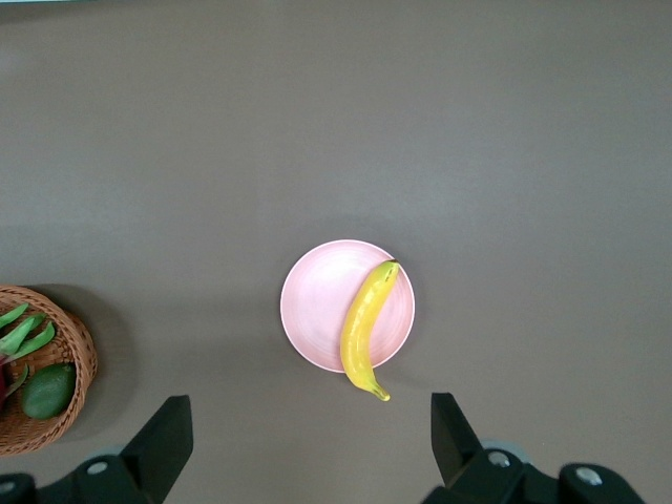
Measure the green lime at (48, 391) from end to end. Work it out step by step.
True span: about 7.6 cm
Edges: (48, 365), (48, 418)
Span in the image = 418 - 365 = 53 px
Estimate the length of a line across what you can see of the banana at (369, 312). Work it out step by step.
True span: about 17.0 cm
Edges: (364, 389), (372, 270)
Span in the image = sqrt((372 - 364)^2 + (389 - 270)^2) = 119 px
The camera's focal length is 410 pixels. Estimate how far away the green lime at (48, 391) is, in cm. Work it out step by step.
Depth = focal length * true span / span in the image = 410 * 7.6 / 53 = 58.8 cm
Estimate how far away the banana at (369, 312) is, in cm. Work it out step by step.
Depth = focal length * true span / span in the image = 410 * 17.0 / 119 = 58.6 cm
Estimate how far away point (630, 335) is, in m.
0.608
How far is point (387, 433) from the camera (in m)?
0.628
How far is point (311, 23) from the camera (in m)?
0.604
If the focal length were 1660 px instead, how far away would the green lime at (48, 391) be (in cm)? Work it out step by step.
Depth = focal length * true span / span in the image = 1660 * 7.6 / 53 = 238.0 cm
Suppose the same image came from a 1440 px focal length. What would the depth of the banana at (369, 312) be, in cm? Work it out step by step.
Depth = focal length * true span / span in the image = 1440 * 17.0 / 119 = 205.7 cm
